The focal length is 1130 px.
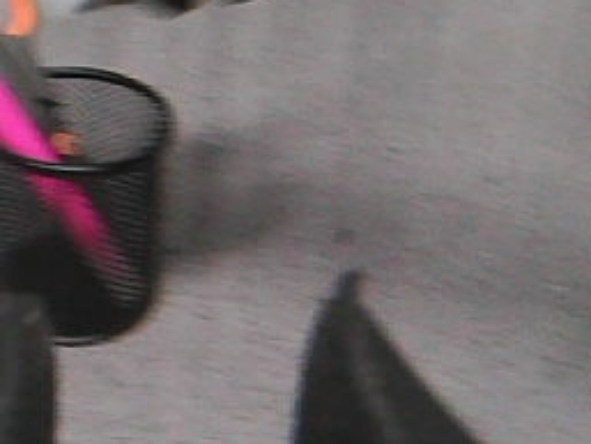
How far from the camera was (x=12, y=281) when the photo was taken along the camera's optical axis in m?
0.510

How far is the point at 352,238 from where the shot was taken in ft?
2.003

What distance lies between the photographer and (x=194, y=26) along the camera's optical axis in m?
0.794

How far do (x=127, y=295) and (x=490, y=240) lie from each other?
212 millimetres

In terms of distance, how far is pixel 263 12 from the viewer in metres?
0.826

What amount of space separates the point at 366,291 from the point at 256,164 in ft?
0.395

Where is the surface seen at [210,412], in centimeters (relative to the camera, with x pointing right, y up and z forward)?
(-3.7, -8.0, 49.5)

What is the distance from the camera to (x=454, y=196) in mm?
655

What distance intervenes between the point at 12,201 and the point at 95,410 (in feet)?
0.309

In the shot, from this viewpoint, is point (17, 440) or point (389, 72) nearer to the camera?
point (17, 440)

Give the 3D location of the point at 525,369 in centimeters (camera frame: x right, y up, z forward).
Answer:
(10.3, -6.5, 54.6)

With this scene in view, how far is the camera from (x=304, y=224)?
2.024 ft

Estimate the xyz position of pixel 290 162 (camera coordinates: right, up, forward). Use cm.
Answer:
(-0.2, 3.5, 66.6)

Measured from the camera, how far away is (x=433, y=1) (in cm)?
87.8

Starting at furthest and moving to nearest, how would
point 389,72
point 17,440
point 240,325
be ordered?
point 389,72
point 240,325
point 17,440

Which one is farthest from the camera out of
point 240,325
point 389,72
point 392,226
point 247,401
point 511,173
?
point 389,72

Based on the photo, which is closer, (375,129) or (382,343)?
(382,343)

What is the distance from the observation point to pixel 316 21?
0.826 meters

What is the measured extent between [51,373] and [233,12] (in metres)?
0.741

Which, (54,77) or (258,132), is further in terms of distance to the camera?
(258,132)

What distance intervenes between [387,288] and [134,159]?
0.546 ft

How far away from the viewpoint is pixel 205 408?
0.495 m
